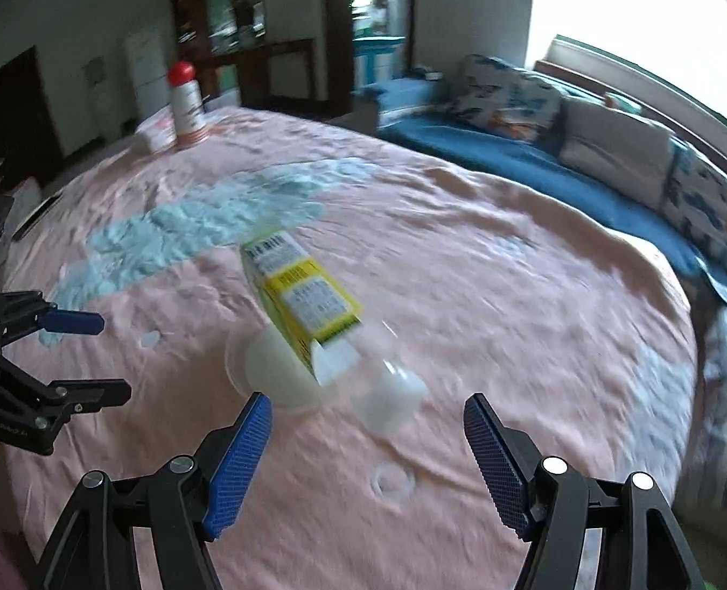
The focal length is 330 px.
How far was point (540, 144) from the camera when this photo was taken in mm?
1383

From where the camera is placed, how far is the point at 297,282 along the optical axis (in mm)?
195

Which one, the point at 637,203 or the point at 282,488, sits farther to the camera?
the point at 637,203

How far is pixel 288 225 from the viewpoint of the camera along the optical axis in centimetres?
36.2

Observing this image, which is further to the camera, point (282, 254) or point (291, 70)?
point (291, 70)

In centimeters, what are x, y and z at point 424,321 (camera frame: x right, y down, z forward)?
(4.9, 2.1, 26.5)

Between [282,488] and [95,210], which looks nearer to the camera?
[282,488]

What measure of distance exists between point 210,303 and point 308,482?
18.3cm

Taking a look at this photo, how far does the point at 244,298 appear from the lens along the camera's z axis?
0.28 meters

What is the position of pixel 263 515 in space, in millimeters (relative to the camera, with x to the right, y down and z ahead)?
(-62, 133, 163)

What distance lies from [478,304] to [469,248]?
7.7 cm

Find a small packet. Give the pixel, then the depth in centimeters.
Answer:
(157,132), 57.9 centimeters

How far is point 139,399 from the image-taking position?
0.21 meters

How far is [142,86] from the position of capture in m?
2.90

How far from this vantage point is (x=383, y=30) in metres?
3.07

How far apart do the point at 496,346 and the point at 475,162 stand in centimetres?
116.4

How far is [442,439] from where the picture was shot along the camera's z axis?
198mm

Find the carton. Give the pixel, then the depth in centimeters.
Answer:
(306, 299), 18.7 centimeters

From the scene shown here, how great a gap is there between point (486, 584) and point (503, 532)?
0.04 metres
